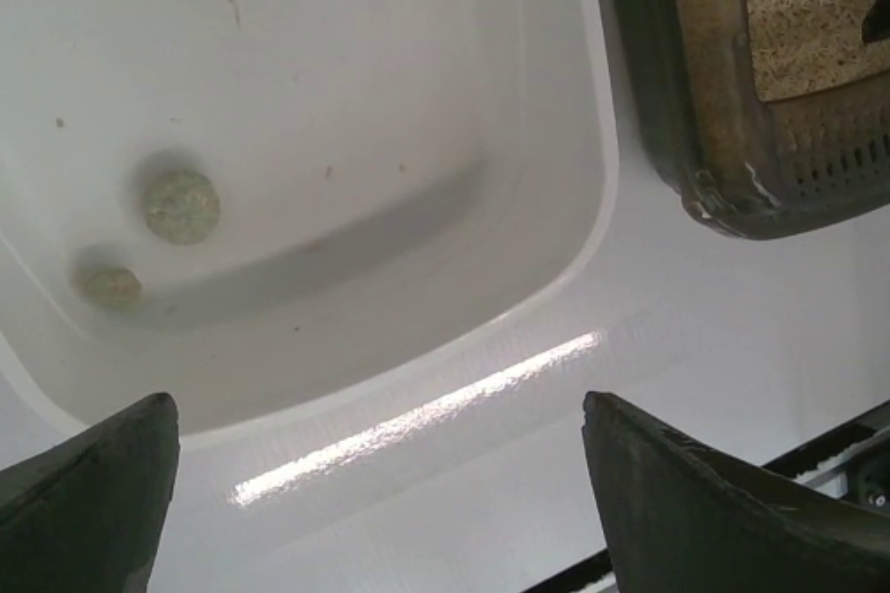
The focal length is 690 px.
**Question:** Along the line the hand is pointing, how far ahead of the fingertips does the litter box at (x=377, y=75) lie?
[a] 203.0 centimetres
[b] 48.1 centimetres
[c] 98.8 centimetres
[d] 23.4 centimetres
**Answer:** [d] 23.4 centimetres

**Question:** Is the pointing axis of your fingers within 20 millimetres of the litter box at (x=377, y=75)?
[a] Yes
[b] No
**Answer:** [b] No

